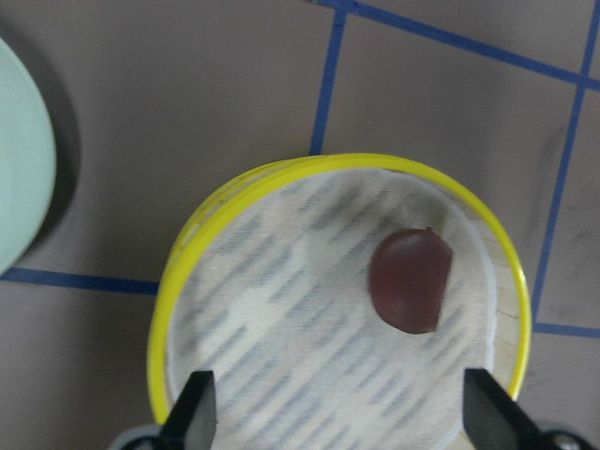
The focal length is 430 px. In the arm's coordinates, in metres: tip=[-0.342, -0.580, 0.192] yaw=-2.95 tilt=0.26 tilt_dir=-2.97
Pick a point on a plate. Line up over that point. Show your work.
Plate: at (28, 150)
Spot straight below the gripper: (279, 304)
Offset right in the picture ≈ -0.152 m
Offset up in the picture ≈ 0.096 m
Picture right, in the arm's axes = (cos(yaw), sin(yaw)) = (cos(-2.95), sin(-2.95)) = (-0.982, -0.190)
Picture up, in the arm's axes = (-sin(yaw), cos(yaw)) = (0.190, -0.982)
Move = offset right × picture right + offset up × picture up = -0.152 × (-0.982, -0.190) + 0.096 × (0.190, -0.982) = (0.168, -0.065) m
New position = tip + move = (-0.342, -0.580) + (0.168, -0.065) = (-0.174, -0.645) m
Length of the move = √(0.168² + (-0.065)²) = 0.180 m
Lined up before the move (within 0.02 m)? 0.180 ≥ 0.02, so no
